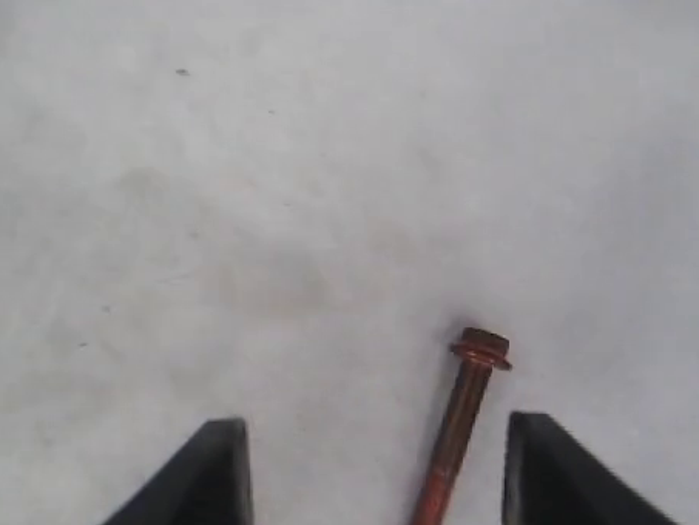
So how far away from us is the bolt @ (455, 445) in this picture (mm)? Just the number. 244
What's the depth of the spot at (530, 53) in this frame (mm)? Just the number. 294
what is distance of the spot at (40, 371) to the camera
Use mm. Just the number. 224
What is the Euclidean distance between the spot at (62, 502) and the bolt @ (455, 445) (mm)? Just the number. 118
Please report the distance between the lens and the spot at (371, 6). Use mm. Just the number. 281
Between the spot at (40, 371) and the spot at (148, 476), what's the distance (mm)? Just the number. 44
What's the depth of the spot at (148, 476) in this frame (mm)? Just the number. 225
